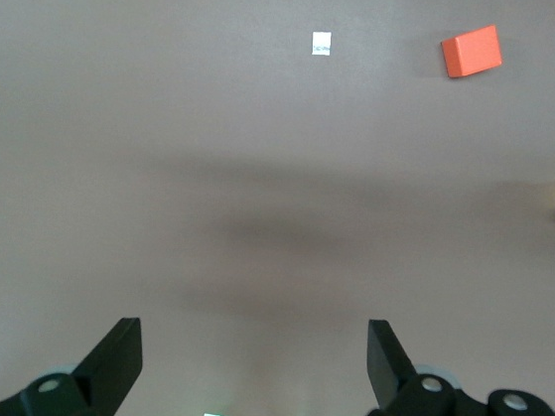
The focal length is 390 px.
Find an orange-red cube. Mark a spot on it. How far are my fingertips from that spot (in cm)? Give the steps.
Where the fingertips would meet: pixel (255, 328), depth: about 16.4 cm
Orange-red cube: pixel (472, 52), depth: about 47.3 cm
Forward = object depth - fingertip depth = 47.3 - 16.4 = 30.9 cm
Right of the fingertips: about 24.8 cm
Down from the fingertips: about -22.5 cm
Total distance = sqrt(forward^2 + right^2 + down^2) = sqrt(30.9^2 + 24.8^2 + (-22.5)^2) = 45.6 cm
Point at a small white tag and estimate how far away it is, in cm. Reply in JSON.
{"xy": [322, 39], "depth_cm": 52.4}
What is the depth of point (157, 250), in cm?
60.7
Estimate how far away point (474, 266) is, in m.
0.586
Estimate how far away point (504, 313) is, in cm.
60.0
